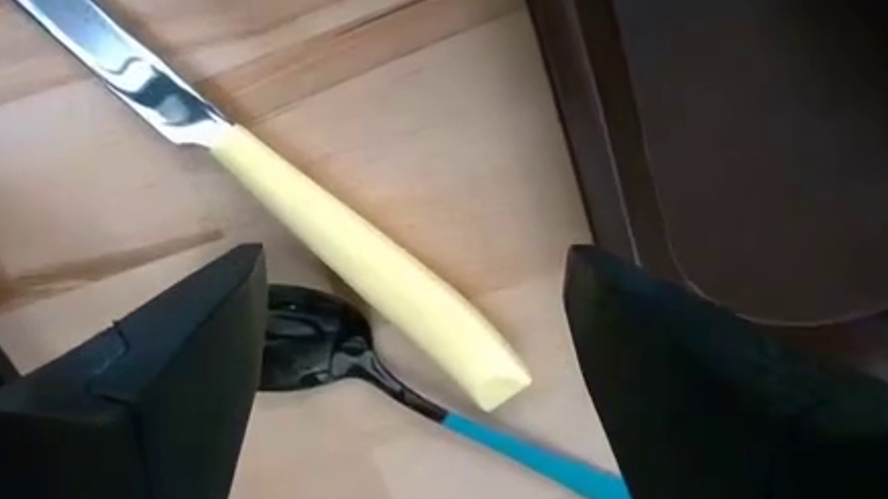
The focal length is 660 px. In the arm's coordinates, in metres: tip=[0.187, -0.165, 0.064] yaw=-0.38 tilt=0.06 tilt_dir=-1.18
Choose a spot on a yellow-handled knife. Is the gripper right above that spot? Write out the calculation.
Yellow-handled knife: pixel (394, 282)
Going straight down, the gripper lands at: (393, 135)
Error right in the picture: about 0.000 m
Error up in the picture: about -0.042 m
Picture right, in the arm's axes = (cos(yaw), sin(yaw)) = (cos(-0.38), sin(-0.38)) = (0.929, -0.371)
Picture up, in the arm's axes = (-sin(yaw), cos(yaw)) = (0.371, 0.929)
Move = error right * picture right + error up * picture up = 0.000 * (0.929, -0.371) + (-0.042) * (0.371, 0.929) = (-0.016, -0.039) m
Target = tip + move = (0.187, -0.165) + (-0.016, -0.039) = (0.171, -0.204) m
Length of the move = sqrt((-0.016)^2 + (-0.039)^2) = 0.042 m
Lined up (within 0.02 m)? 0.042 >= 0.02, so no
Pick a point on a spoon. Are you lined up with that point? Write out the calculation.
Spoon: pixel (316, 353)
Going straight down, the gripper lands at: (393, 135)
Error right in the picture: about -0.022 m
Error up in the picture: about -0.068 m
Picture right, in the arm's axes = (cos(yaw), sin(yaw)) = (cos(-0.38), sin(-0.38)) = (0.929, -0.371)
Picture up, in the arm's axes = (-sin(yaw), cos(yaw)) = (0.371, 0.929)
Move = error right * picture right + error up * picture up = -0.022 * (0.929, -0.371) + (-0.068) * (0.371, 0.929) = (-0.046, -0.055) m
Target = tip + move = (0.187, -0.165) + (-0.046, -0.055) = (0.141, -0.220) m
Length of the move = sqrt((-0.046)^2 + (-0.055)^2) = 0.072 m
Lined up (within 0.02 m)? 0.072 >= 0.02, so no
